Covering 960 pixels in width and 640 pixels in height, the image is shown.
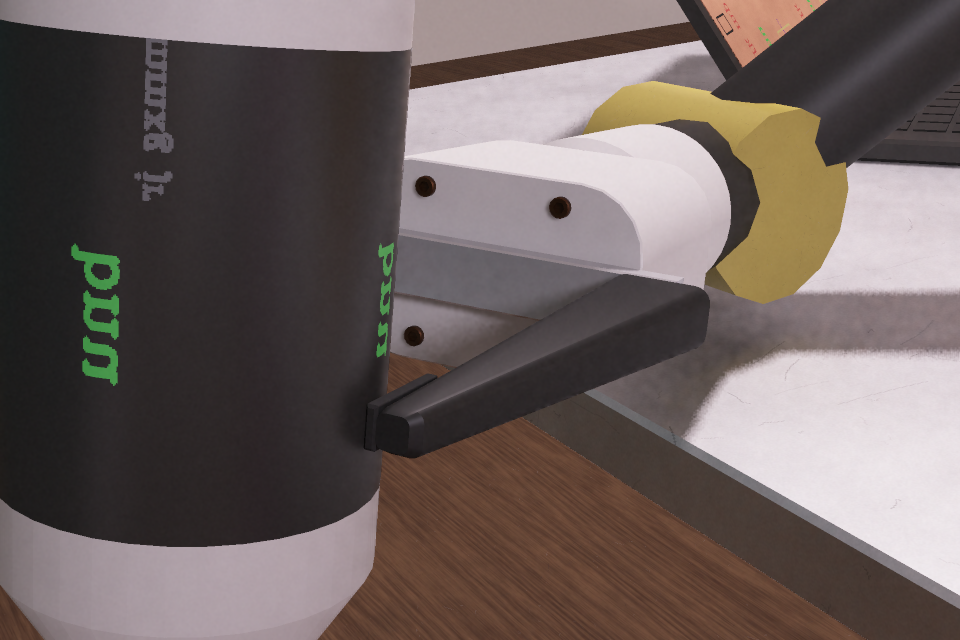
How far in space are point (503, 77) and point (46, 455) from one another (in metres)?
0.780

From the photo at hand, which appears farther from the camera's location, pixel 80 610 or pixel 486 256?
pixel 486 256

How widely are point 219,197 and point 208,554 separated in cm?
5.0

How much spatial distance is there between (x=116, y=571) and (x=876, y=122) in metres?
0.351

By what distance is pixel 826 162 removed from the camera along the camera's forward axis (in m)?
0.462

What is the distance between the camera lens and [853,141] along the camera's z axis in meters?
0.461

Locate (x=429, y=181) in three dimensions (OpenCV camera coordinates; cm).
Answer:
(-1.2, -3.2, 30.8)

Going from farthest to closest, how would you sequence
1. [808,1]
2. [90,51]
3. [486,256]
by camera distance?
[808,1]
[486,256]
[90,51]

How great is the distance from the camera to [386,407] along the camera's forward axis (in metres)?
0.196

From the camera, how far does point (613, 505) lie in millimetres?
1783

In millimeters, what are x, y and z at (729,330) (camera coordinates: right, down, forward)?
(89, 4, 472)

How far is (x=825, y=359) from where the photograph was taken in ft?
1.455

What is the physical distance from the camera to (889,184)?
0.633m

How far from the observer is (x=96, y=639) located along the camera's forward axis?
0.617 feet

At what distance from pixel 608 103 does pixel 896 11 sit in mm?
106

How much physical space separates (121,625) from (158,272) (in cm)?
5.2

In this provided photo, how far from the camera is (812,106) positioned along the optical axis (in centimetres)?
45.4

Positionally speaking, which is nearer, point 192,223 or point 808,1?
point 192,223

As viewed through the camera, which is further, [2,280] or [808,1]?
[808,1]

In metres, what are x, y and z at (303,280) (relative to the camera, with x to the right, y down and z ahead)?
(-0.024, -0.005, 0.180)

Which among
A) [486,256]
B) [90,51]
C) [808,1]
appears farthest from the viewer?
[808,1]

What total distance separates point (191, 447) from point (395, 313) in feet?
0.471

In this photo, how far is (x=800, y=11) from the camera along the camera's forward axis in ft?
2.708
